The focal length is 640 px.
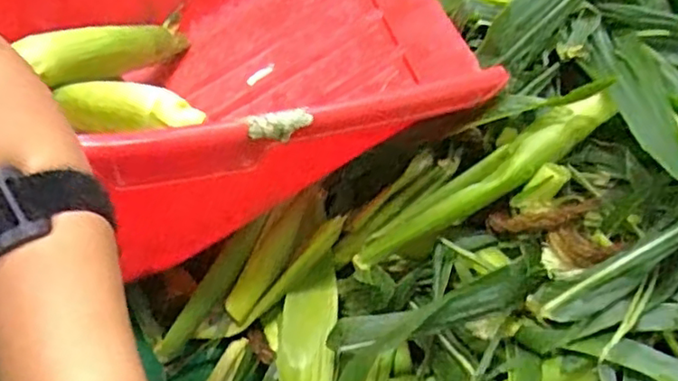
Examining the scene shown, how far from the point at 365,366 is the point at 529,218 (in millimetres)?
150

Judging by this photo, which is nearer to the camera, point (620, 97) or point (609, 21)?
point (620, 97)

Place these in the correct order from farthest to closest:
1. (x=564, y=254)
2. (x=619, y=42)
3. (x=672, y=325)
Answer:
(x=619, y=42) > (x=564, y=254) > (x=672, y=325)

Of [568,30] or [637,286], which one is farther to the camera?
[568,30]

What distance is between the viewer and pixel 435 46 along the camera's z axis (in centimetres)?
55.9

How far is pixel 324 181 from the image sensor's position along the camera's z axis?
53.8 centimetres

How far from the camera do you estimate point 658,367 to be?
34.8cm

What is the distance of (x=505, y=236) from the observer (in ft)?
1.459

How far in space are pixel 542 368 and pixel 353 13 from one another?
418mm

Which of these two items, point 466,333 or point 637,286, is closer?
point 637,286

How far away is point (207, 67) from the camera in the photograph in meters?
0.755

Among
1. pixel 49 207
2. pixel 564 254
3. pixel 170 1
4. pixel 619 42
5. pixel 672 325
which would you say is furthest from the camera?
pixel 170 1

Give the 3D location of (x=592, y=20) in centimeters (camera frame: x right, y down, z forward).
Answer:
(19.6, -13.2, 49.3)

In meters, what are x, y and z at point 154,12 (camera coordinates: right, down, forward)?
(-0.247, -0.239, 0.851)

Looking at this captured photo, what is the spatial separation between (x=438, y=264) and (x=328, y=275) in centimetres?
9.6

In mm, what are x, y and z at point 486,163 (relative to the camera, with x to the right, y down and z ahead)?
(110, -20, 472)

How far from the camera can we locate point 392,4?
64.0 centimetres

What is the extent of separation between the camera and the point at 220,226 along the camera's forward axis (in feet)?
1.655

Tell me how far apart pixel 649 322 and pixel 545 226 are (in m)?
0.090

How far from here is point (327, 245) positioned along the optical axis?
1.688 ft

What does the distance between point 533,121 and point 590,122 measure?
0.038 meters

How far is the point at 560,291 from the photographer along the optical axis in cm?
39.6

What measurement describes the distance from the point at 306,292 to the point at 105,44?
41.3cm
